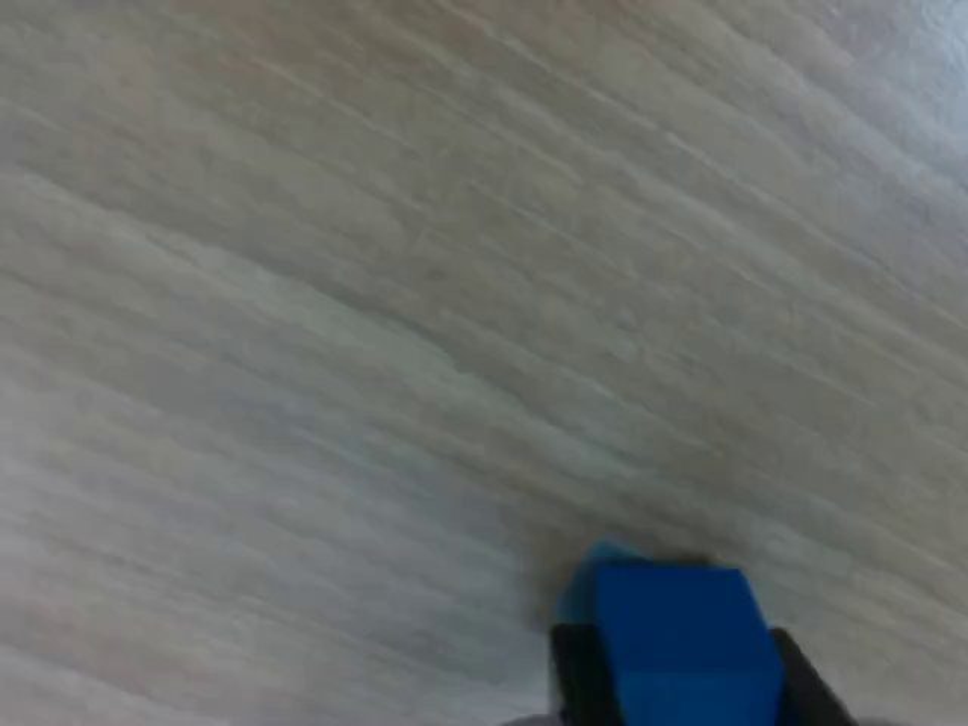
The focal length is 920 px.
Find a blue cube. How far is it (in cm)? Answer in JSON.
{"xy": [687, 642], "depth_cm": 13.8}
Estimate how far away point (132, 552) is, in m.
0.154
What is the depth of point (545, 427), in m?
0.149
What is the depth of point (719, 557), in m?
0.162
